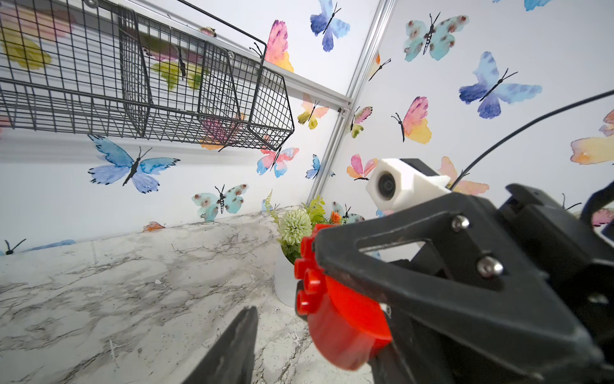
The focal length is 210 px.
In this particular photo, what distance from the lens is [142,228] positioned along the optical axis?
48.1 cm

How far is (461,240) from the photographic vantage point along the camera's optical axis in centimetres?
7.7

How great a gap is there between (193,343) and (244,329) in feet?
1.175

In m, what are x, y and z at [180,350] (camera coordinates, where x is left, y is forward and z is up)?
(0.199, 0.332, -0.224)

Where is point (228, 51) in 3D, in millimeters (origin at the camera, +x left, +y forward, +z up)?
(143, 380, 238)

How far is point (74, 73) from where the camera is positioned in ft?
0.983

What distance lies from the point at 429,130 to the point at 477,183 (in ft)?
0.561

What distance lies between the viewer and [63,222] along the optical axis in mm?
383

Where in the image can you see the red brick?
[335, 319]

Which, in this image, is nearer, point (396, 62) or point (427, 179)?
point (427, 179)

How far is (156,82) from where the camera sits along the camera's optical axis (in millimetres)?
363

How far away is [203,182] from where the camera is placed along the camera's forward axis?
524mm

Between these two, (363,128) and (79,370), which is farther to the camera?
(363,128)

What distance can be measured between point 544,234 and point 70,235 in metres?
0.621

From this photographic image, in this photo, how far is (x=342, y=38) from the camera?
56.9 cm

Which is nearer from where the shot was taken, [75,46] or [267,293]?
[75,46]

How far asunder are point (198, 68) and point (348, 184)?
54.1cm

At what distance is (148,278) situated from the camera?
0.403 meters
